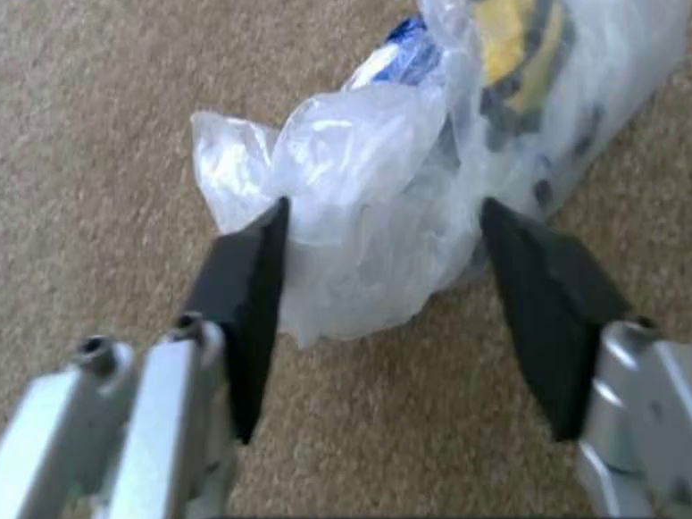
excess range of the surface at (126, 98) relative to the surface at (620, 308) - 125 mm.
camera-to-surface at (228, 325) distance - 83 mm.
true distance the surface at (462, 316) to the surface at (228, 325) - 83 mm.
